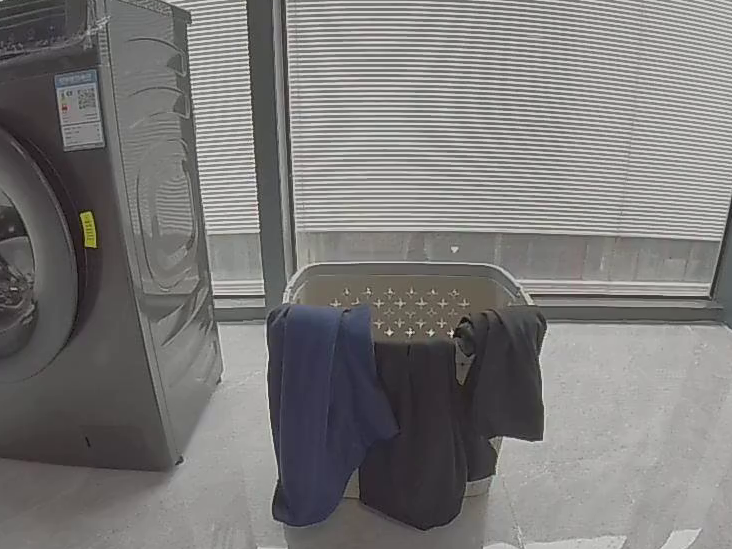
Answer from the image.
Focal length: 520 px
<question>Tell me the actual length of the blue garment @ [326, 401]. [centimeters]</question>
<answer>~29.6 cm</answer>
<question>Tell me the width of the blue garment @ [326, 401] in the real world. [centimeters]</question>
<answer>~17.4 cm</answer>
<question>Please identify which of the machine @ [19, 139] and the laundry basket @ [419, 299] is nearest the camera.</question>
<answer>the machine</answer>
